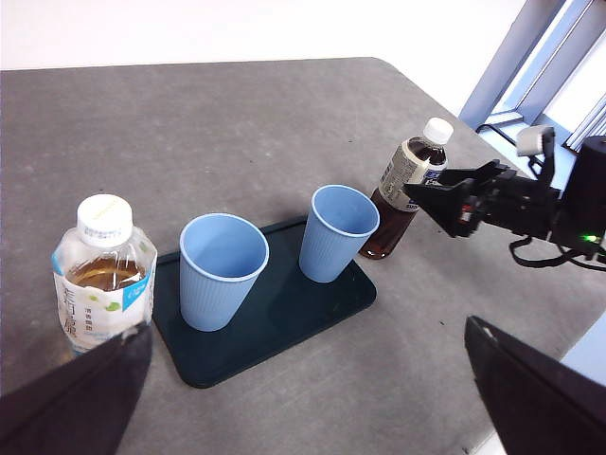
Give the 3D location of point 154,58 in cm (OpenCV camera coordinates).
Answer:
(-28.4, -31.1, 79.0)

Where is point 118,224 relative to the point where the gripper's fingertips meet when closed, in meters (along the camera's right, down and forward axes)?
(-0.118, -0.032, 0.140)

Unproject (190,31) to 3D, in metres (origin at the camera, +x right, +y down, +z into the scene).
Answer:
(-0.220, -0.362, 0.795)

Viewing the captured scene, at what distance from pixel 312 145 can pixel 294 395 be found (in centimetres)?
46.7

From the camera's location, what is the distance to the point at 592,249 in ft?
1.450

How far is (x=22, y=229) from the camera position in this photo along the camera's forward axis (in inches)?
18.79

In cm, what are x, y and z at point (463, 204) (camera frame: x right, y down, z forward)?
(17.1, -2.7, 48.0)

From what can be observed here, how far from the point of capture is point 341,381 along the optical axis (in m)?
0.472

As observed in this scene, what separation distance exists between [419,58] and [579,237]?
1010 mm

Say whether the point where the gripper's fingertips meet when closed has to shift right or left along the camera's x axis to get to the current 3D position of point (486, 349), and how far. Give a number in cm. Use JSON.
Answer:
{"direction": "right", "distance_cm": 4.3}

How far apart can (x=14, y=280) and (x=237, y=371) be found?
243mm

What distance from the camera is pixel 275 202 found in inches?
25.31

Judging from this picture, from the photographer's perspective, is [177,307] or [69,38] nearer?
[177,307]

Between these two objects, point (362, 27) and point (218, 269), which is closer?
point (218, 269)

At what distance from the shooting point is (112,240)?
26.7 centimetres

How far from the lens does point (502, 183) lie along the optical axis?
47.4 cm

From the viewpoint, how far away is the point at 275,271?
1.790 ft

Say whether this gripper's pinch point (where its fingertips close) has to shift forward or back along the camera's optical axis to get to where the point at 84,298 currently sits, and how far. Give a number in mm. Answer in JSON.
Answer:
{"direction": "forward", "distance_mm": 152}

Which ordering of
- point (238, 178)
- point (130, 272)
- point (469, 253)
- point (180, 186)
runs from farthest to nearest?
point (469, 253), point (238, 178), point (180, 186), point (130, 272)

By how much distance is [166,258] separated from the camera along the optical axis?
505 mm

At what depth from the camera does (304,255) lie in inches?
21.33

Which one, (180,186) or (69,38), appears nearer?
(180,186)

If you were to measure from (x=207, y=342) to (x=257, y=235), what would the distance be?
12.5 centimetres

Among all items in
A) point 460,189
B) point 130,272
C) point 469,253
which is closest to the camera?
point 130,272

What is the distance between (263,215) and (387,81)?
639 mm

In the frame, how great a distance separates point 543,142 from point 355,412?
0.338 meters

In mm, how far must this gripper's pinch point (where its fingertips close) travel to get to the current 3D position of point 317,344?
385
